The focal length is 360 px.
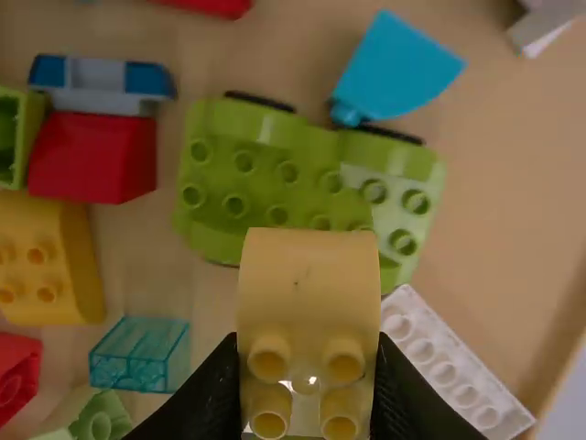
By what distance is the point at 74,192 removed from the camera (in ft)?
0.402

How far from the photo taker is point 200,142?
0.412 feet

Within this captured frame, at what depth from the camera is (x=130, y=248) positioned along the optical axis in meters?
0.161

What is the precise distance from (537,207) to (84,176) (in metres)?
0.180

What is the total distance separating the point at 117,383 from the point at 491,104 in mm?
191

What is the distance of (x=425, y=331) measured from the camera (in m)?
0.159

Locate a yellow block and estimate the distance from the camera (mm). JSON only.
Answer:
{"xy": [310, 279], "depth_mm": 83}

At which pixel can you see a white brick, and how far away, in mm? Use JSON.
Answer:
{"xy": [449, 367], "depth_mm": 162}

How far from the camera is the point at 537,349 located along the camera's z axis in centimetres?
17.0

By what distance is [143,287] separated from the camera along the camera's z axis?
0.166 metres

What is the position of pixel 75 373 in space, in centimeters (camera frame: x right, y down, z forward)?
(-11.4, 7.6, 17.8)

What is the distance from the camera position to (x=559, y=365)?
6.62 inches

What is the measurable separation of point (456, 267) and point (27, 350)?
0.203 metres

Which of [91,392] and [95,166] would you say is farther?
[91,392]

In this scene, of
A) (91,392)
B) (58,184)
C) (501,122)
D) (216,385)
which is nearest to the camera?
(216,385)

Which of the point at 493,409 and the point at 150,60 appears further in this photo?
the point at 493,409

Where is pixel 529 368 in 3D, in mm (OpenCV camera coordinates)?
(111, 71, 172)

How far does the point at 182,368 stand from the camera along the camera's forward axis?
16.6cm

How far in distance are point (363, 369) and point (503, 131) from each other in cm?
12.1
